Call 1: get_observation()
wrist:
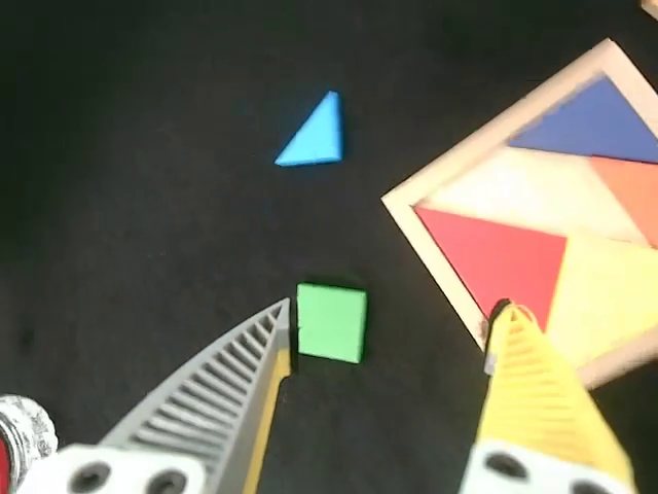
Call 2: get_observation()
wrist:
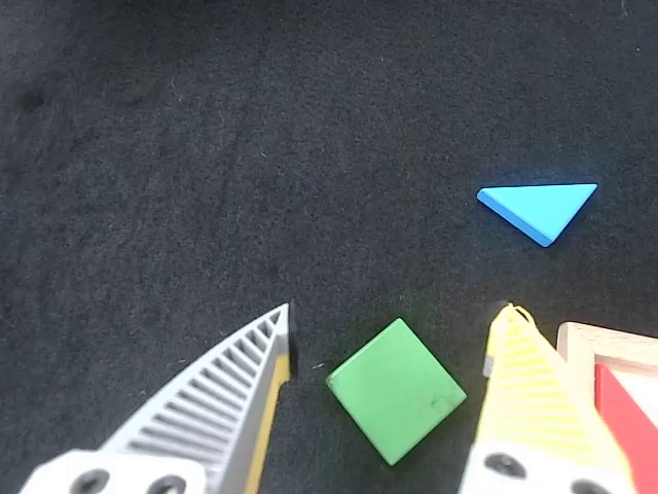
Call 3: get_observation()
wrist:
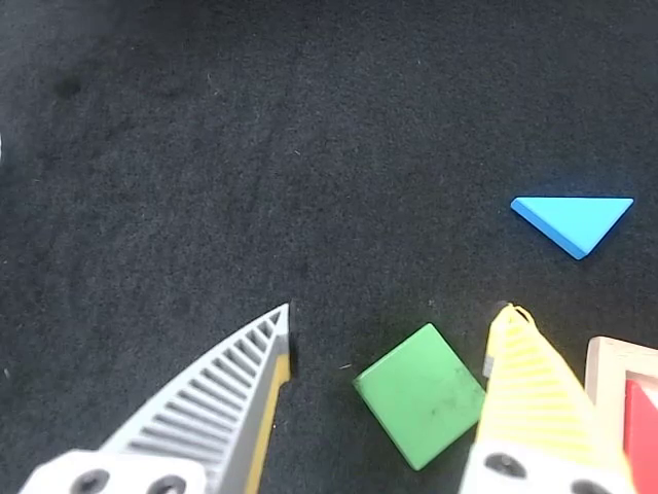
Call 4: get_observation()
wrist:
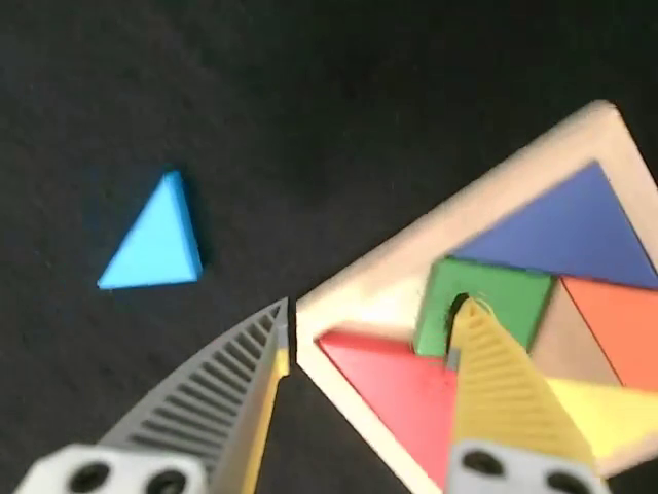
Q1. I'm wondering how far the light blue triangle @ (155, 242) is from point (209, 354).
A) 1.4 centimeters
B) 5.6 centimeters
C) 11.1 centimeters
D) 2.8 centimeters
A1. B)

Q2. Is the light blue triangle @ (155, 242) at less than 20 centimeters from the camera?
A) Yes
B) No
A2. A)

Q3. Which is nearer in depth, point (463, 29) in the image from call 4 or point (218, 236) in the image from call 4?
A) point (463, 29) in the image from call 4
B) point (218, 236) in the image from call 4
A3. A)

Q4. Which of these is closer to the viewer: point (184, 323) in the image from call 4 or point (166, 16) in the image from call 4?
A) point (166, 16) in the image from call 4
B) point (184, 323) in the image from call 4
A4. A)

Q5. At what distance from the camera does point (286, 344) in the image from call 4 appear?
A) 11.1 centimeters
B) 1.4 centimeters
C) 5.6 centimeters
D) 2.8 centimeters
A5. A)

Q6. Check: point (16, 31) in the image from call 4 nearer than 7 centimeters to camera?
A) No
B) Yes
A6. A)

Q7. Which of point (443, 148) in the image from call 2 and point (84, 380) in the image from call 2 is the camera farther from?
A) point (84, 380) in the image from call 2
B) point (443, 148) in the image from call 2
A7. B)

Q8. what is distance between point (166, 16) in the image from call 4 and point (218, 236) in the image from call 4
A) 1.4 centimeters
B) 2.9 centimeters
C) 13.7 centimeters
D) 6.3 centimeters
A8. D)

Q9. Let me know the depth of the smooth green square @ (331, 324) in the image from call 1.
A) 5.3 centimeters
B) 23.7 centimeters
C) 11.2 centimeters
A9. B)

